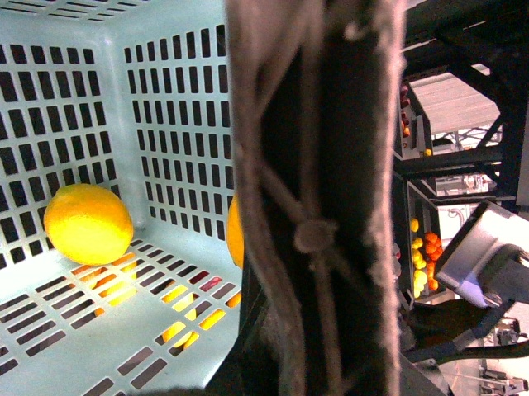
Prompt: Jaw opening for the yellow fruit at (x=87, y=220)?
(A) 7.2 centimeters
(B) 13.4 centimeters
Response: (A)

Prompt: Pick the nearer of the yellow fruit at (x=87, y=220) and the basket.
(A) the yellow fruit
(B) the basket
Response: (A)

